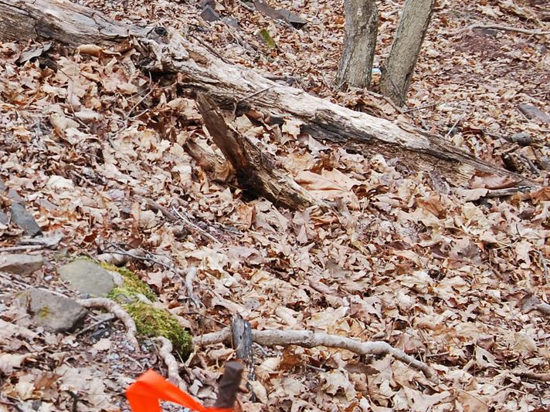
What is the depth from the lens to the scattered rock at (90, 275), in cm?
368.0
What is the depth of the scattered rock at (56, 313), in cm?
344.0
